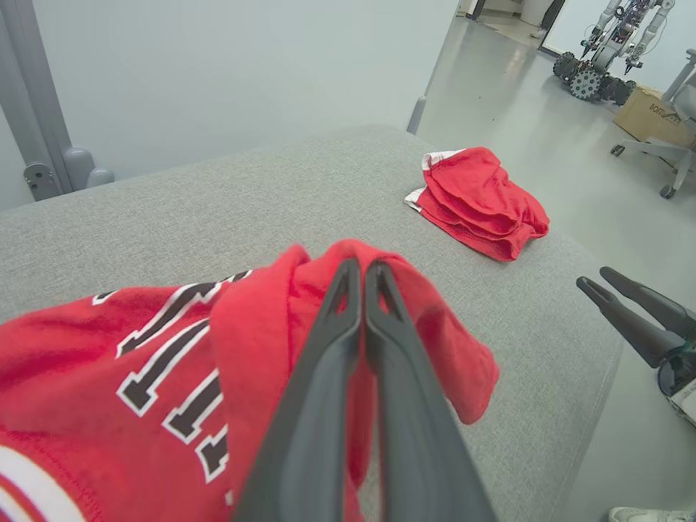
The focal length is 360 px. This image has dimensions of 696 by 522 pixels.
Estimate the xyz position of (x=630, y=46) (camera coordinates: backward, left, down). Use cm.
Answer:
(-253.5, -215.9, -164.4)

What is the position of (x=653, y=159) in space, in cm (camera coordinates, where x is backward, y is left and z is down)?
(-204.9, -185.0, -61.2)

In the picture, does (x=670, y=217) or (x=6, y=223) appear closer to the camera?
(x=6, y=223)

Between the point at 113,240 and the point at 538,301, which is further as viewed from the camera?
the point at 538,301

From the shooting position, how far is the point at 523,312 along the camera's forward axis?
0.374 metres

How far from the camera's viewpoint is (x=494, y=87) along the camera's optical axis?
245.4 centimetres

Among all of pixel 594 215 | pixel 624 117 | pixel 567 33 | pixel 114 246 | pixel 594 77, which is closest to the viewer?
pixel 114 246

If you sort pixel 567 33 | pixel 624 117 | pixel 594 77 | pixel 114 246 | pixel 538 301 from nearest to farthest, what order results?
pixel 114 246, pixel 538 301, pixel 624 117, pixel 594 77, pixel 567 33

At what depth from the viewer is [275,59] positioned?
700mm

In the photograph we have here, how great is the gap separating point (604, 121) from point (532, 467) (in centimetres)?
292.7

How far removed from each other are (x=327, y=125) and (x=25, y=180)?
64.0cm

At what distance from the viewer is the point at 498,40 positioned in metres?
3.662

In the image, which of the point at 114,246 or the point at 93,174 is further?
the point at 93,174

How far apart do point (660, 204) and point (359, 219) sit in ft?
6.392

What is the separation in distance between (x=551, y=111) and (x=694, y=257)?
4.546 ft

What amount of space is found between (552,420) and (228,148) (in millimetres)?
748

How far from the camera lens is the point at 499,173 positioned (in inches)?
18.91

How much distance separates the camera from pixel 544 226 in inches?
17.33

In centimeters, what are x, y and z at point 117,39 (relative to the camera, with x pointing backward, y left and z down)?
(-50.1, 34.2, -32.9)

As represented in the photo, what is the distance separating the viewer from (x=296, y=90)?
789 mm

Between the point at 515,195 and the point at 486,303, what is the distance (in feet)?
0.581

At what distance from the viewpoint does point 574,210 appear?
144.8 centimetres

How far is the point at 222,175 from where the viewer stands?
413 mm
